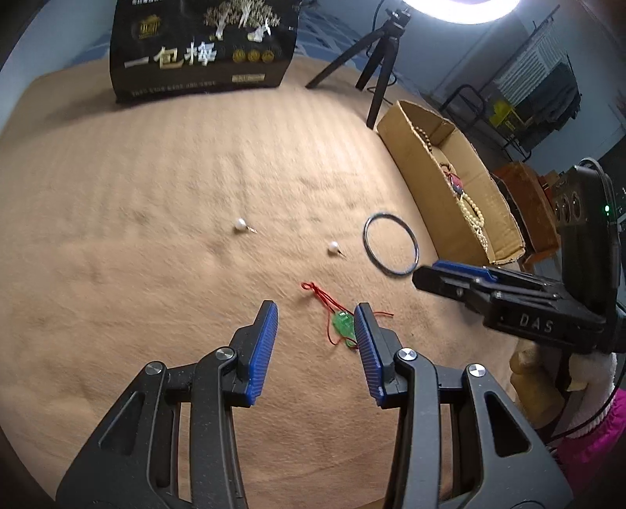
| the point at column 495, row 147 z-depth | 194 centimetres |
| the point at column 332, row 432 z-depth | 14 centimetres |
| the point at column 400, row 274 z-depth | 23 centimetres |
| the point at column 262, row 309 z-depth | 11 centimetres |
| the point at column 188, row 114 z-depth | 22 centimetres |
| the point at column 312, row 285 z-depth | 19 centimetres |
